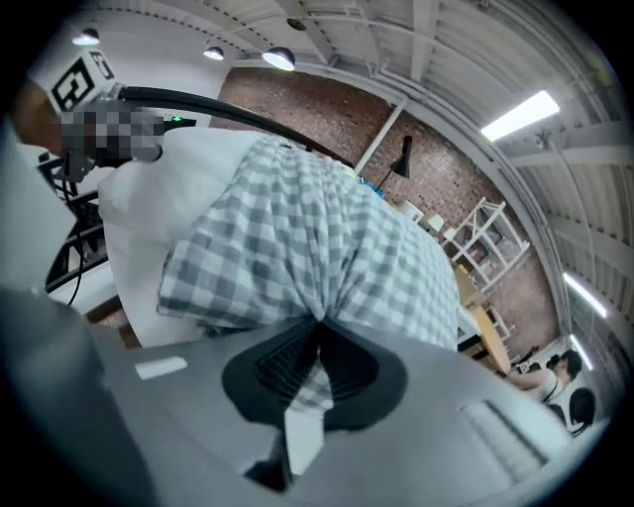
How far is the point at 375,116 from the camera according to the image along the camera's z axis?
2.118 m

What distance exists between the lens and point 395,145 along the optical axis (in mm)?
2184

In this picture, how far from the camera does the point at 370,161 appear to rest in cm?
247.9

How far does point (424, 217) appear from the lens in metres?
2.384

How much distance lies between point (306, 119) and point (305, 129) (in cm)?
23.2

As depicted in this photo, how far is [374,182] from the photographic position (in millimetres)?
2581

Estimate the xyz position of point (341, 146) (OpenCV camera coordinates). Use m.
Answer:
(0.443, -1.985, 2.590)

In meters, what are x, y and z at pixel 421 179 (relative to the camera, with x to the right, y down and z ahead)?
(1.815, -1.190, 2.201)

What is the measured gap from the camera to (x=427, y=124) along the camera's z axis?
1.782m

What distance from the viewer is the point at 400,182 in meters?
2.381

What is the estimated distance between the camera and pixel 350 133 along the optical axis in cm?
243.1

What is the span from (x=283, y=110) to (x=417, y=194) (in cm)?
349.1

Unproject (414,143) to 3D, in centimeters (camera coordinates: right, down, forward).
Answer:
(167.6, -182.0, 202.9)

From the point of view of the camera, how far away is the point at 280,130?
0.883 m
